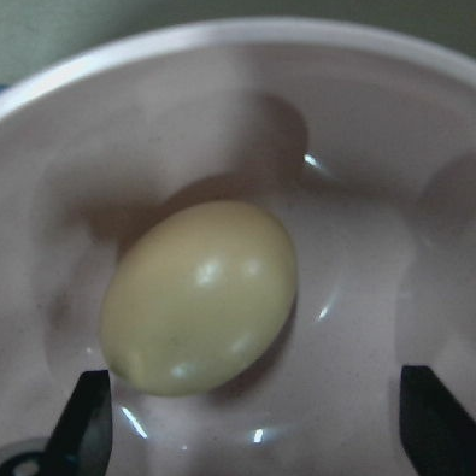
How about the egg at pixel (x=199, y=297), does it exceed 3 cm across? (yes/no)
yes

Looking at this photo, what's the depth of the egg at pixel (x=199, y=297)?
13 cm

